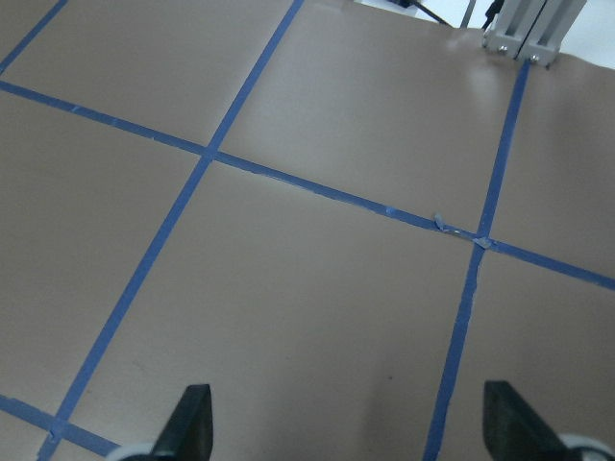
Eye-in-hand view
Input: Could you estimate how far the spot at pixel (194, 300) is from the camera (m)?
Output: 0.341 metres, roughly.
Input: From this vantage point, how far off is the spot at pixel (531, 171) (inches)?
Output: That's 15.5 inches.
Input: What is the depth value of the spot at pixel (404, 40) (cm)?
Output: Somewhere near 45.9 centimetres.
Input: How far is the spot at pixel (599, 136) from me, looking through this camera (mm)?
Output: That's 409 millimetres.
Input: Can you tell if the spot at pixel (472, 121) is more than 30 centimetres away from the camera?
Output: yes
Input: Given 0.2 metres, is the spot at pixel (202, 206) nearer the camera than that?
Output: no
